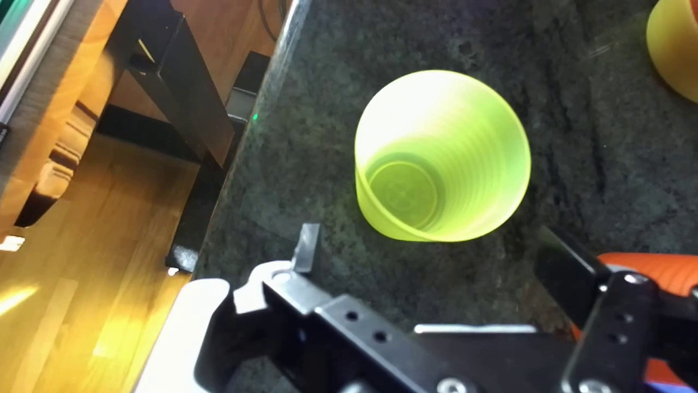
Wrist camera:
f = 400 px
The point at (79, 146) is how far from the camera? In millimetres, please.
Answer: 428
Camera-wise, the point at (593, 95) or the yellow cup at (443, 157), which is closer?
Answer: yellow cup at (443, 157)
Q: distance between the yellow cup at (443, 157) and the counter at (322, 137)? In millimetres, please.
Answer: 78
I'd like the distance from the camera to the counter at (322, 137). In millimetres, please.
Answer: 259
How far off is the point at (593, 95) from the point at (79, 146)? In millimetres, please.
Answer: 486
Pick the farther one: the point at (360, 26) or the point at (89, 248).
Answer: point at (89, 248)
